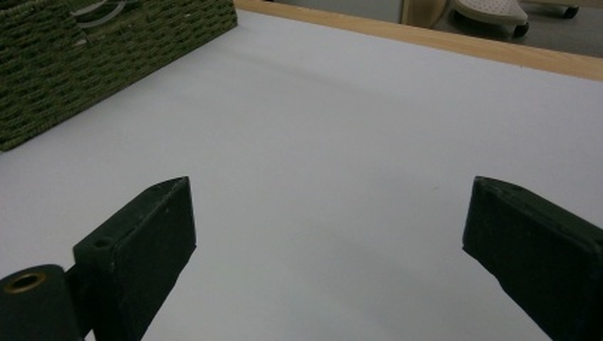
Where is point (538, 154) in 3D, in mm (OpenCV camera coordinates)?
(203, -14, 262)

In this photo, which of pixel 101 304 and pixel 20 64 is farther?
pixel 20 64

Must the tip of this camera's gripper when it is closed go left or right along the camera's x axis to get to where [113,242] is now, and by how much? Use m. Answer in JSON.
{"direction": "left", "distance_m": 0.046}

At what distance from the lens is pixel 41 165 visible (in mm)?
327

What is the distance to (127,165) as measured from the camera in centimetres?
31.3

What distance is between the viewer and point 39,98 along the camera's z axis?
0.351 meters

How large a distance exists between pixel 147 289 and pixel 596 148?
345 mm

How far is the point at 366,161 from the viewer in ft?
0.918

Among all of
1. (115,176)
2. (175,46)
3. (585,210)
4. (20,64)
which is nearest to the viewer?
(585,210)

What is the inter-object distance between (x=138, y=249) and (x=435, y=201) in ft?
0.740

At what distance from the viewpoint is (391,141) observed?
293 mm

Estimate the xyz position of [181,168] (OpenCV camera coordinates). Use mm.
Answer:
(-116, -2, 301)

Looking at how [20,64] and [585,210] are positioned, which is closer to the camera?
[585,210]

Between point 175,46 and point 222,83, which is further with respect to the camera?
point 175,46

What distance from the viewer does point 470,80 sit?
0.345 m

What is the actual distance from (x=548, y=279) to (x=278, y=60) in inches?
16.01

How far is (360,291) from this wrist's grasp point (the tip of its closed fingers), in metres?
0.119

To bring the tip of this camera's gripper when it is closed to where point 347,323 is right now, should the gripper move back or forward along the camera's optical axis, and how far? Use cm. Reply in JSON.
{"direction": "forward", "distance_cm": 7.6}

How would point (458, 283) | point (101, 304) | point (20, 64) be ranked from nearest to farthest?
point (101, 304) → point (458, 283) → point (20, 64)

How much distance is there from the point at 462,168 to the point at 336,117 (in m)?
0.131

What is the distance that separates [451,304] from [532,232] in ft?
0.465

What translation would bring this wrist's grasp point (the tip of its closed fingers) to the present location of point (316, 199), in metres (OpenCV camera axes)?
(0.004, 0.018, 0.144)

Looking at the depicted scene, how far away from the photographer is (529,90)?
322mm

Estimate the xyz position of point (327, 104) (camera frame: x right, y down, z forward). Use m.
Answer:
(0.030, -0.073, 0.344)

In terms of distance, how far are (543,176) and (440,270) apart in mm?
126

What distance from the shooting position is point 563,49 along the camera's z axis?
141.9 centimetres

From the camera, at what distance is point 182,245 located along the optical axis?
0.086 metres
